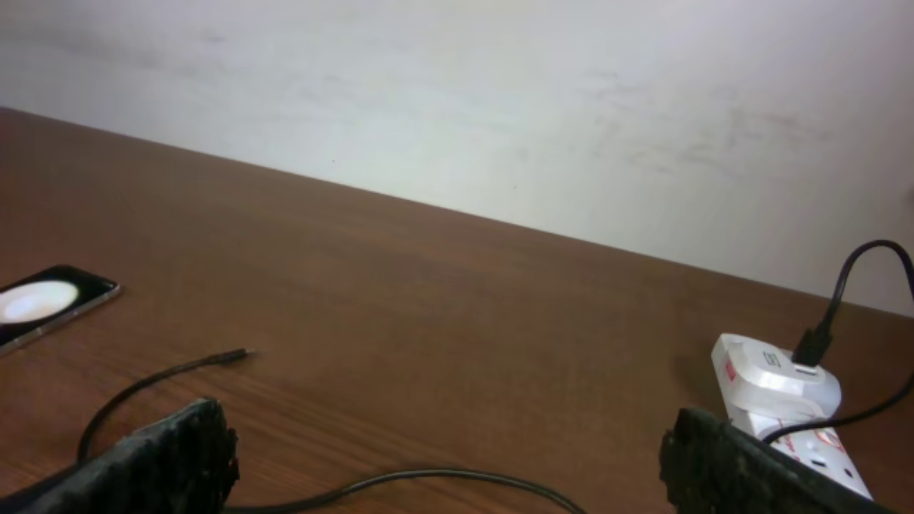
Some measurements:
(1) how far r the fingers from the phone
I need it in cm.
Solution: 42.7
